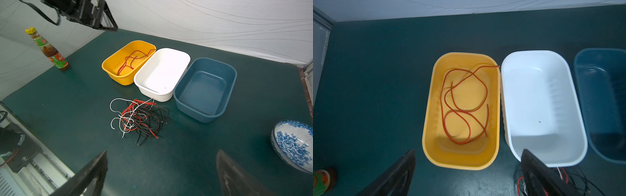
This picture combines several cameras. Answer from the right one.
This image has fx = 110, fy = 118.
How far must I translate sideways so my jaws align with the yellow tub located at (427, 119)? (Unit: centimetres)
8.7 centimetres to the left or so.
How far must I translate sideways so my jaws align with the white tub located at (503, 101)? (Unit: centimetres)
8.6 centimetres to the right or so.
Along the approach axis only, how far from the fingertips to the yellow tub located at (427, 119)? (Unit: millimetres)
Around 135 millimetres to go.
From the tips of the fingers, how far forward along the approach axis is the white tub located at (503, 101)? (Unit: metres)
Around 0.158 metres to go.
